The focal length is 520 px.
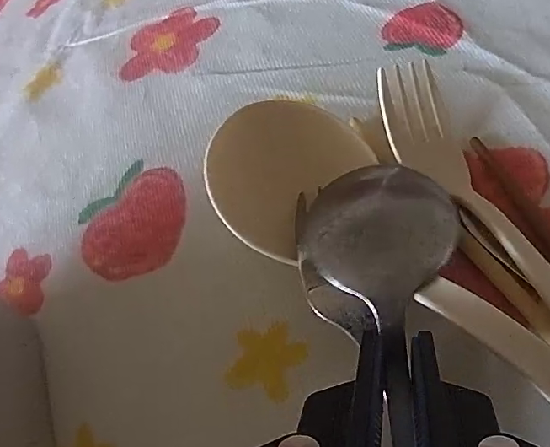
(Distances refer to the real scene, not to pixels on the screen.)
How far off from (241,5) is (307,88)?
0.08m

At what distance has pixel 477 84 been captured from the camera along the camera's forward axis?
0.18 m

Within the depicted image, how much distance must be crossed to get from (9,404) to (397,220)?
13.6 cm

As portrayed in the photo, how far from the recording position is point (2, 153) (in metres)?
0.26

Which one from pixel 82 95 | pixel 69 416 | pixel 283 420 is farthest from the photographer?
pixel 82 95

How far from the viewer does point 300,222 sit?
15.6cm

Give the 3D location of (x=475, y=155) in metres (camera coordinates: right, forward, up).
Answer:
(0.067, 0.165, 0.023)

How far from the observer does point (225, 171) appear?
0.16 metres

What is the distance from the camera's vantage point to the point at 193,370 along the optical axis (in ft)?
0.52

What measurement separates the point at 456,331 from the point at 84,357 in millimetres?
127

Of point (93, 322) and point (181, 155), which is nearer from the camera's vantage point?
point (93, 322)

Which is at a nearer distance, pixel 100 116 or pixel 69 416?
pixel 69 416

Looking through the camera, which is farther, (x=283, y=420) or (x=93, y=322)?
(x=93, y=322)

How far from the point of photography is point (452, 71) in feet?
0.62

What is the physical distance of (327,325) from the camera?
0.498 ft

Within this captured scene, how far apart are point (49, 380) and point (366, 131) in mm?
148

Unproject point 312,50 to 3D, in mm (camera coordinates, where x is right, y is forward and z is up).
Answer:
(14, 217, 75)

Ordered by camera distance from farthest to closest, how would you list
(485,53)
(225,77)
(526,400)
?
(225,77) → (485,53) → (526,400)

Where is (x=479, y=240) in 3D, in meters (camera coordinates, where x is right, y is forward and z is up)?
(0.060, 0.144, -0.005)

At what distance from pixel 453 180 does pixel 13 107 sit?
25.3cm

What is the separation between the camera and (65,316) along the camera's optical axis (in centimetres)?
18.6

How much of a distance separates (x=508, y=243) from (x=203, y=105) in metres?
0.14

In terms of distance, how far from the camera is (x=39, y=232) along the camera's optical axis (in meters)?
0.21
